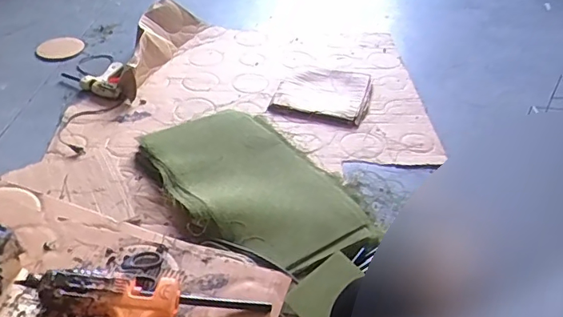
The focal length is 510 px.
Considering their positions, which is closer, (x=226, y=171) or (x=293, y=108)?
(x=226, y=171)

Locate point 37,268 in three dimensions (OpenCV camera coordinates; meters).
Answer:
(-0.310, 0.140, 0.647)

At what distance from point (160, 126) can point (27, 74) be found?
1.752 ft

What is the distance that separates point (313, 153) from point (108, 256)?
0.789 metres

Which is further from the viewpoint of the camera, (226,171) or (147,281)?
(226,171)

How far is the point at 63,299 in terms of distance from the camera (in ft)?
1.905

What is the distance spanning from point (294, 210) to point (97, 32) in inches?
45.28

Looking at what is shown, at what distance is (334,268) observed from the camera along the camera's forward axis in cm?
105.4

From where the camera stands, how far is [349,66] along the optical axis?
172.0 centimetres

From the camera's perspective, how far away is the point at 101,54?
1754 millimetres

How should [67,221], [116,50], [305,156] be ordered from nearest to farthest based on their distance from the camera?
[67,221] < [305,156] < [116,50]

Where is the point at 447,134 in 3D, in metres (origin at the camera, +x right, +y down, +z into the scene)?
(0.483, -0.071, 1.483)

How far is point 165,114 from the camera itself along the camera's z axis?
1.481 metres

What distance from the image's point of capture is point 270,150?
4.377 ft

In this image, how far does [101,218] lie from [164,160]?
0.531 m

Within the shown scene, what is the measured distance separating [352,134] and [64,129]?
0.810 metres

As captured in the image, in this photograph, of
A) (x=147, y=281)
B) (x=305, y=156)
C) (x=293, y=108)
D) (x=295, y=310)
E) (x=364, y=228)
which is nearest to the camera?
(x=147, y=281)

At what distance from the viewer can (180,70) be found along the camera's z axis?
168.4 centimetres

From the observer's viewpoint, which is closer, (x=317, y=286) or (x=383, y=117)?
(x=317, y=286)

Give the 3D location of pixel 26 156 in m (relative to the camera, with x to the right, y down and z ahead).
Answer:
(-0.679, -0.005, 1.359)

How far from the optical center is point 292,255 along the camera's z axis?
1.070 metres

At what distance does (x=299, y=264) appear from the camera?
1.060 metres

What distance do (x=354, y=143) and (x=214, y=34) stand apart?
0.716 meters
